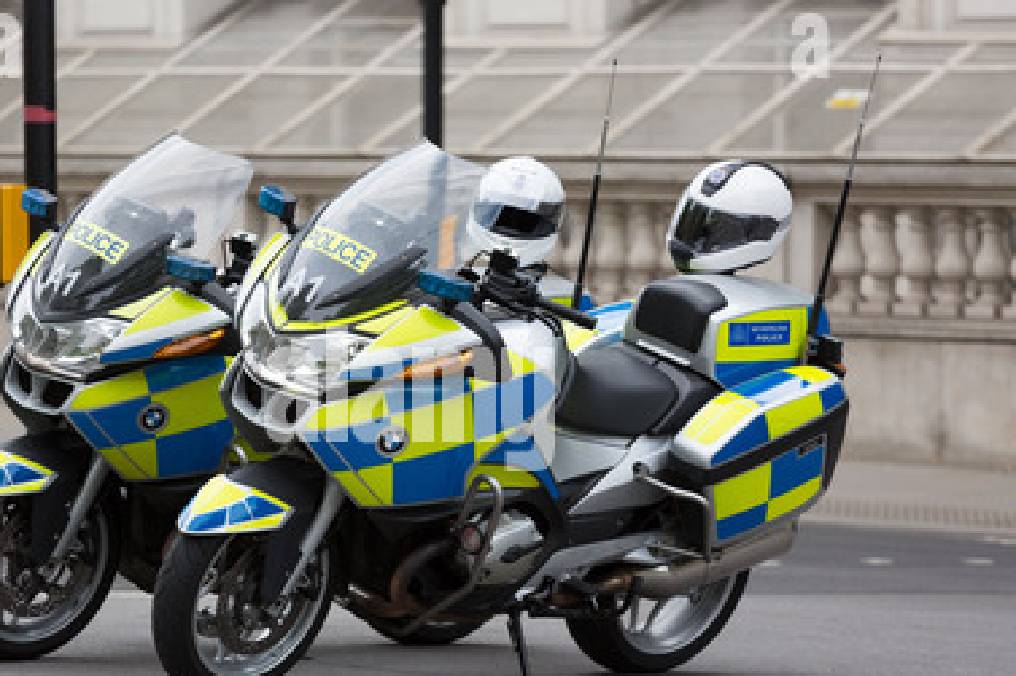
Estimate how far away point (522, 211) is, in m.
19.00
